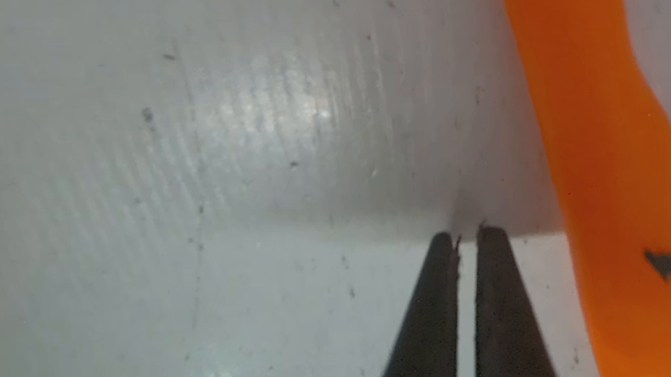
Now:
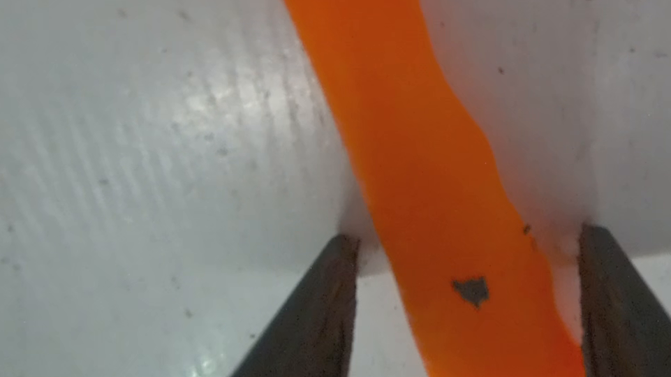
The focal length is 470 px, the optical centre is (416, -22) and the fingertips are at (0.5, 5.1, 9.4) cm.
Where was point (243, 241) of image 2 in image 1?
[414, 221]
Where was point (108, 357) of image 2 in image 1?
[273, 335]
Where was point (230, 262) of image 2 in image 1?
[399, 242]
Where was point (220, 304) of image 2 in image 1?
[383, 284]
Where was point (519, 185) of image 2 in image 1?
out of view
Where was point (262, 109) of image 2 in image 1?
[449, 94]
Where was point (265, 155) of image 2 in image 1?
[447, 138]
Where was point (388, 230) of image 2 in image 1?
[577, 205]
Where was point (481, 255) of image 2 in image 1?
[668, 230]
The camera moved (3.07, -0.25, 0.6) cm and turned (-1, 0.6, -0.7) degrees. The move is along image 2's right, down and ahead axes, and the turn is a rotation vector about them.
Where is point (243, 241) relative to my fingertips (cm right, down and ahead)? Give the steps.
In image 1: (414, 221)
Lens distortion: small
With the camera's turn undone = (414, 221) rotated by (1, -0.6, 0.7) degrees = (406, 211)
Shift in x = 406 − 243 = 163 px
Pixels from centre = 406 − 416 = -10 px
Depth = (focal length × move right − pixels from centre × move ahead) ÷ shift = (470 × 3.07 − (-10) × 0.6) ÷ 163 = (1442.9 − (-6)) ÷ 163 = 1448.9 ÷ 163 = 8.9 cm
Right of the camera ≈ -3.3 cm
Down from the camera ≈ 4.7 cm
From the fingertips = (right, down, depth) − fingertips = (-3.3, 4.7, 8.9) − (0.5, 5.1, 9.4) = (-3.8, -0.4, -0.5) cm
Would the fingertips close on that exact spot? maybe
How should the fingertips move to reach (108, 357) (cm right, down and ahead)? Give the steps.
In image 1: (273, 335)
Lens distortion: small
With the camera's turn undone = (273, 335) rotated by (1, -0.6, 0.7) degrees = (265, 322)
Shift in x = 265 − 108 = 157 px
Pixels from centre = 265 − 416 = -151 px
Depth = (focal length × move right − pixels from centre × move ahead) ÷ shift = (470 × 3.07 − (-151) × 0.6) ÷ 157 = (1442.9 − (-90.6)) ÷ 157 = 1533.5 ÷ 157 = 9.8 cm
Right of the camera ≈ -6.5 cm
Down from the camera ≈ 7.3 cm
From the fingertips = (right, down, depth) − fingertips = (-6.5, 7.3, 9.8) − (0.5, 5.1, 9.4) = (-7.0, 2.2, 0.4) cm
Would the fingertips close on that exact spot? no
